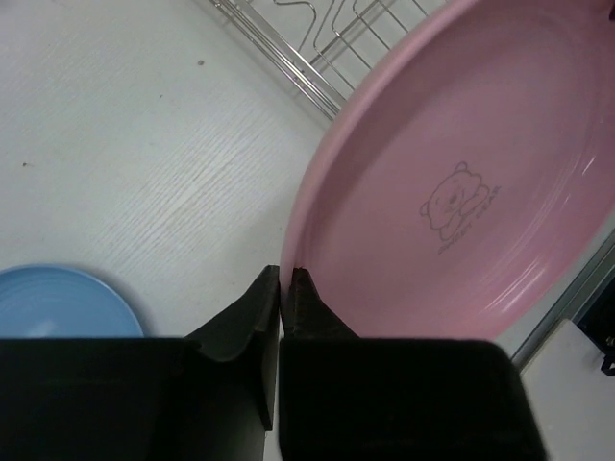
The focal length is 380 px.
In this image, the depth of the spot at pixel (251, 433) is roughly 7.8 cm.
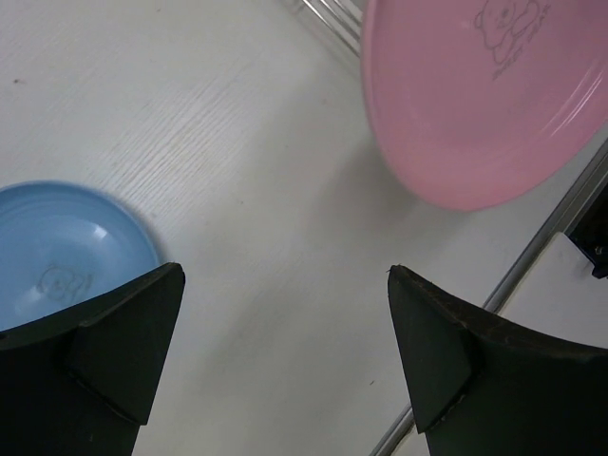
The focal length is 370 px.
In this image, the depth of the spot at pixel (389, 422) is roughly 42.2 cm.
